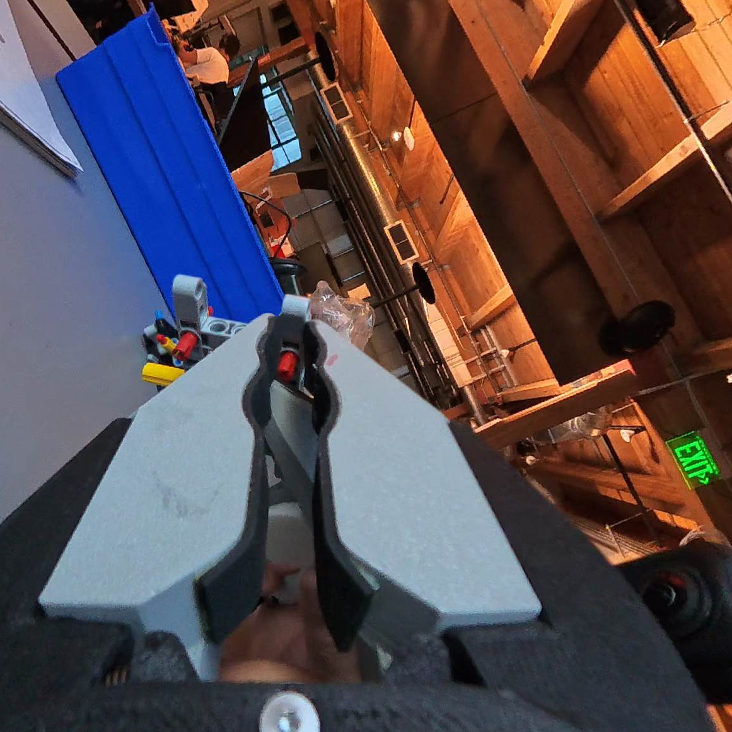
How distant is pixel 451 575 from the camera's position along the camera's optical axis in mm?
70

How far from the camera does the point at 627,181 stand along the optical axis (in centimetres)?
422.5

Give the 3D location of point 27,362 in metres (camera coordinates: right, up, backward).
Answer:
(-0.138, 0.002, -0.187)

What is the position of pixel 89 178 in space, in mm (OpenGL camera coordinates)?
(-223, 150, -378)

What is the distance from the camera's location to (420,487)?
0.083 meters

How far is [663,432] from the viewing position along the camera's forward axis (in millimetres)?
4203

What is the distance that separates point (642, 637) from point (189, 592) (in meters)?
0.056

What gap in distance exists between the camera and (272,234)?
4.504 metres

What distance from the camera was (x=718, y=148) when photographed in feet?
11.136

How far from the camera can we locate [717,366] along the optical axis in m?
3.773

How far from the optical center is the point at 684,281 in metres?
4.146

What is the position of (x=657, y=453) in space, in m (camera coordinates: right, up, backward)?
(2.307, -0.716, -4.550)

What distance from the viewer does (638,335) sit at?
395.1 centimetres

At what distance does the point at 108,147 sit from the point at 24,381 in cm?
32.3

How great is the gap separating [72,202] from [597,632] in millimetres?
367
